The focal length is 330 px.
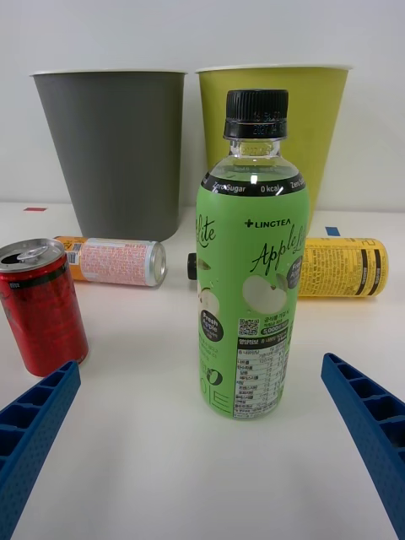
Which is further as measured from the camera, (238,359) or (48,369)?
(48,369)

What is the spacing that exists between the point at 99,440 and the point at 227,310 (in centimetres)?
13.2

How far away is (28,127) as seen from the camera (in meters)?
0.59

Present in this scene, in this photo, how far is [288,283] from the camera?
18.2 centimetres

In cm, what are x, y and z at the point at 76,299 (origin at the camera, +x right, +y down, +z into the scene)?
(-10.2, 2.4, 26.9)

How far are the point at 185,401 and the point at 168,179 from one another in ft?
1.04

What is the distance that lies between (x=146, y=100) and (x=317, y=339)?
0.33 metres

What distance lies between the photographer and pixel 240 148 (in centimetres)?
16.2

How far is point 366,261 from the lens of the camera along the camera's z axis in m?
0.33

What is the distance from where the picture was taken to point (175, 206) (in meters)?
0.52

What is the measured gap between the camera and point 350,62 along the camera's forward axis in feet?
1.60

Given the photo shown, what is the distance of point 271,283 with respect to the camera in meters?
0.18

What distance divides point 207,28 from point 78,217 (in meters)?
0.34

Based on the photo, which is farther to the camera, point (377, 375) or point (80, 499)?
point (377, 375)

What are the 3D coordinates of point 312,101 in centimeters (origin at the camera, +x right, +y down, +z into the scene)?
(13.0, -19.8, 38.4)

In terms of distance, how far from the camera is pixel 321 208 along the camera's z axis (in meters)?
0.62

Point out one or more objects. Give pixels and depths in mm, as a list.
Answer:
- gray bin [114,153]: 408 mm
- red can [38,308]: 235 mm
- light green bin [324,127]: 416 mm
- yellow plastic bottle [342,267]: 331 mm
- orange can [114,260]: 371 mm
- green plastic bottle [248,312]: 184 mm
